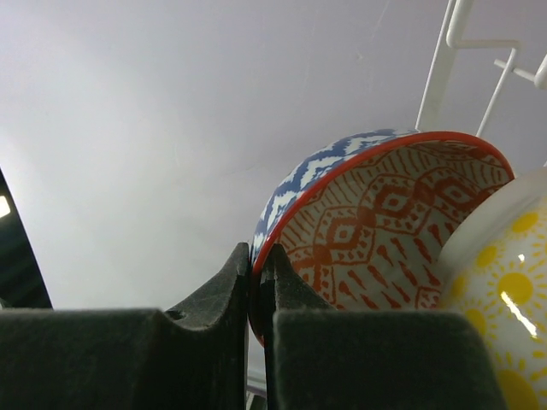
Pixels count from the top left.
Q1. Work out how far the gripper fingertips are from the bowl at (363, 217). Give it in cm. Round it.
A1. 6

